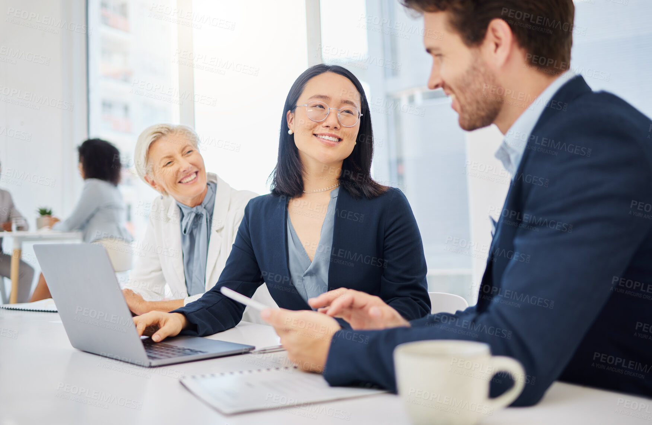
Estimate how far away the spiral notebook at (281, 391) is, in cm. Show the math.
Opposite edges: (180, 379), (383, 392)
Physical size ≈ 29.3 cm
Size in pixels = sqrt((383 - 180)^2 + (392 - 379)^2) = 203 px
Focal length ≈ 490 px
Depth = focal length * physical size / size in pixels = 490 * 29.3 / 203 = 70.7 cm
